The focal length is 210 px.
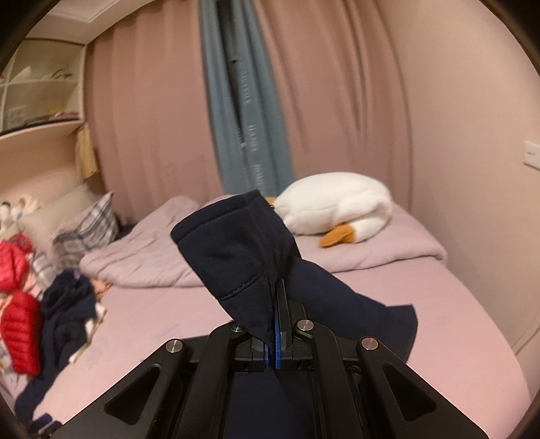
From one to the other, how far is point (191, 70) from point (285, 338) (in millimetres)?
1483

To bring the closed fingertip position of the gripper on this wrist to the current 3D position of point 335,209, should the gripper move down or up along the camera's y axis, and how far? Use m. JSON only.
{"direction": "up", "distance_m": 0.119}

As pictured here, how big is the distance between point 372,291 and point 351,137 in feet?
3.266

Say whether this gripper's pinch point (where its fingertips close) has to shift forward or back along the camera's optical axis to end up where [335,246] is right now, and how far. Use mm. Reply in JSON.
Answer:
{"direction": "forward", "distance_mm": 585}

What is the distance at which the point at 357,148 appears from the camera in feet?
3.818

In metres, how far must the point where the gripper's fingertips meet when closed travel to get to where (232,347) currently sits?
0.058

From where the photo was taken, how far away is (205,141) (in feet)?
3.898

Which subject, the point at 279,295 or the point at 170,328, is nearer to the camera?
the point at 279,295

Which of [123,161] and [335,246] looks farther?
[123,161]

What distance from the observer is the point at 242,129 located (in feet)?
3.907

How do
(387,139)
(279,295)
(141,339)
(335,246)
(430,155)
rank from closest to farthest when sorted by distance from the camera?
(279,295) < (141,339) < (335,246) < (430,155) < (387,139)

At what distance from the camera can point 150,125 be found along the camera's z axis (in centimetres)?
112.2

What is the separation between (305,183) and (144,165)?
3.841 feet

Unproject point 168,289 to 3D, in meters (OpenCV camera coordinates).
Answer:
(-0.398, 0.221, 0.723)

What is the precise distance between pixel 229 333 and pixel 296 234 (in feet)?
2.462

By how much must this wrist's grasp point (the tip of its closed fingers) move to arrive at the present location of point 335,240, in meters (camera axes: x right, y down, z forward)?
(0.230, -0.008, 0.583)

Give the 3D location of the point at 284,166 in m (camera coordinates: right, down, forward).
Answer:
(0.093, -0.417, 1.267)

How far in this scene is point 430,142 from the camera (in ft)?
2.843

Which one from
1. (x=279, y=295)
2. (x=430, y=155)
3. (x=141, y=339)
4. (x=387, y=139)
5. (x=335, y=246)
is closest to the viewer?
(x=279, y=295)

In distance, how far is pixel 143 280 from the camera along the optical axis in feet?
2.398

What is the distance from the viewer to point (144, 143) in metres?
1.173

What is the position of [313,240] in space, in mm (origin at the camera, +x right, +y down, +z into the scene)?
(163, 29, 772)

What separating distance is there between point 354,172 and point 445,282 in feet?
3.073

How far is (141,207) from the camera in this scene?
1.376 m

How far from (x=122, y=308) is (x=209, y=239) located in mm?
824

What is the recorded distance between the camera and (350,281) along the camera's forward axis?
61.7cm

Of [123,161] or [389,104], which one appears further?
[123,161]
